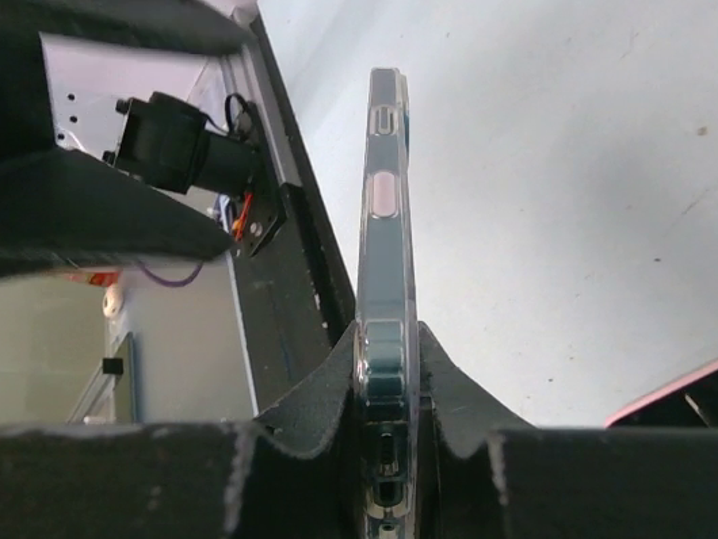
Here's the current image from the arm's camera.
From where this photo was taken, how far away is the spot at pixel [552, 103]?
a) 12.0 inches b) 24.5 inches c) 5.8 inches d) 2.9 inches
a) 12.0 inches
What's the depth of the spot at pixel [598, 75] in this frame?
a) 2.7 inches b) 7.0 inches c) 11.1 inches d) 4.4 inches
c) 11.1 inches
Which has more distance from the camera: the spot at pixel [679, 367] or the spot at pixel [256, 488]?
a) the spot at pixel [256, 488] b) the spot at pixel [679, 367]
b) the spot at pixel [679, 367]
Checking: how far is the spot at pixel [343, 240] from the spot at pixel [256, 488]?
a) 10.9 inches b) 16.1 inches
b) 16.1 inches
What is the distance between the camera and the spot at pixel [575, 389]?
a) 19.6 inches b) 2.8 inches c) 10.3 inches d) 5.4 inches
c) 10.3 inches
